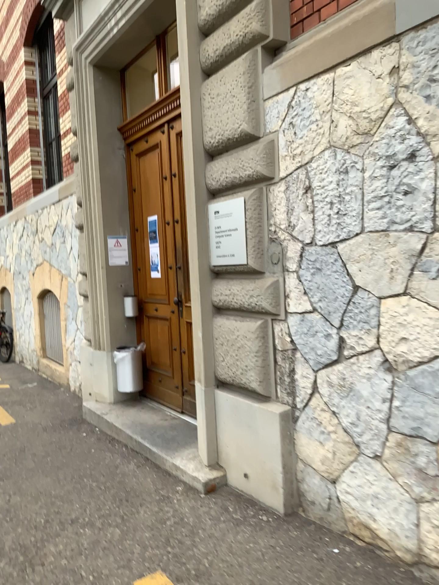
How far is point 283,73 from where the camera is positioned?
264 centimetres

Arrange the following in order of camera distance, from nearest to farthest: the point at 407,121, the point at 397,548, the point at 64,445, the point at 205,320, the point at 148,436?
the point at 407,121, the point at 397,548, the point at 205,320, the point at 148,436, the point at 64,445

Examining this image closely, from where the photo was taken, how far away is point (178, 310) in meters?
4.33

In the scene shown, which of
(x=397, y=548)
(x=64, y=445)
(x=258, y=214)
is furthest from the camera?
(x=64, y=445)

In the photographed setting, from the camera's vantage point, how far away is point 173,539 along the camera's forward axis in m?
2.66

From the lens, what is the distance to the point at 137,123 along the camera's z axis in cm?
481

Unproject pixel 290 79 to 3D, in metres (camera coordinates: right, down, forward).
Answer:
(0.38, -1.10, 2.60)

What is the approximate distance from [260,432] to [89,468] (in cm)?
163

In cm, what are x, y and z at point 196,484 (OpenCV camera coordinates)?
(-15, 132, 324)

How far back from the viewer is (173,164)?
14.0ft

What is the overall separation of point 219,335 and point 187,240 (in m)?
0.68

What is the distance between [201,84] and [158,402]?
3029mm

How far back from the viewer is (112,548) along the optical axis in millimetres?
2629

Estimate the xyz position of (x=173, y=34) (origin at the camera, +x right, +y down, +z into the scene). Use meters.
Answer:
(-0.37, -2.10, 4.06)

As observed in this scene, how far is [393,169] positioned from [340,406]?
1185mm

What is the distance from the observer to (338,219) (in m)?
2.40

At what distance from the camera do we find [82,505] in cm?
316

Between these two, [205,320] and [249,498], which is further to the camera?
[205,320]

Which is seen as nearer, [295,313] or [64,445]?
[295,313]

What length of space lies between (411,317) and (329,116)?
3.46ft

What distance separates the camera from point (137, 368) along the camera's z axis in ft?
16.2

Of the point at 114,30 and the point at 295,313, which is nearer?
the point at 295,313

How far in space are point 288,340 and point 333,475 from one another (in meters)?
0.74
